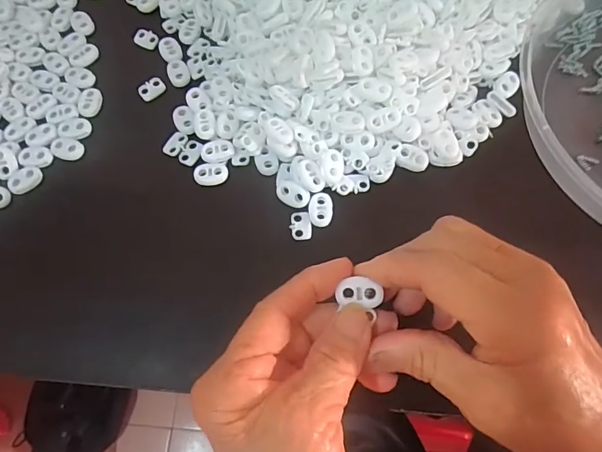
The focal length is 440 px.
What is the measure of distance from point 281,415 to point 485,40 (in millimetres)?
288

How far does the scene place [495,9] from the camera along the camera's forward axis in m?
0.318

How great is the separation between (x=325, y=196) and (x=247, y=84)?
3.84 inches

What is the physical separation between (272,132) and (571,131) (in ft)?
0.662

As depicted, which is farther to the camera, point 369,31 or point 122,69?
point 122,69

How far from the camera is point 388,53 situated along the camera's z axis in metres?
0.292

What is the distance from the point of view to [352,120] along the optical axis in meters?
0.280

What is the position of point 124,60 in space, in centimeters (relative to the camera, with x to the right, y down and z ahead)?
(-13.3, -12.5, 33.2)

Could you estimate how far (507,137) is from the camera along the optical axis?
297 mm

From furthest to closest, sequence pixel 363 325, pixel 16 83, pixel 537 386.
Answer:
pixel 16 83 > pixel 363 325 > pixel 537 386

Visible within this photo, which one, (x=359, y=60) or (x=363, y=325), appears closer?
(x=363, y=325)

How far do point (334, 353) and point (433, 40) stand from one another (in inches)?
9.11

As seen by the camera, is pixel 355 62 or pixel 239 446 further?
pixel 355 62

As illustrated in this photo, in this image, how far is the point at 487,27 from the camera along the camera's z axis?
1.036 ft

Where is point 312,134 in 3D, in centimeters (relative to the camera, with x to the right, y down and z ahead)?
(0.7, -6.0, 29.0)

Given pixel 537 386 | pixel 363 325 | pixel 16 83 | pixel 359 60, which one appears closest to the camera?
pixel 537 386

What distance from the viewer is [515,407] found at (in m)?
0.166

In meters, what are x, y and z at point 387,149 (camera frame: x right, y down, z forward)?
(0.056, -0.049, 0.285)

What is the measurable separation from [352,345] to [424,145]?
15.5 centimetres

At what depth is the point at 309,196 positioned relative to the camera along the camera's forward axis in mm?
283

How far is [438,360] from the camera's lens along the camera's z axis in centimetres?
18.7

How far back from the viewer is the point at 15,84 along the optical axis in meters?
0.325

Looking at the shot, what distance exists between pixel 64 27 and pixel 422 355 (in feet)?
1.161
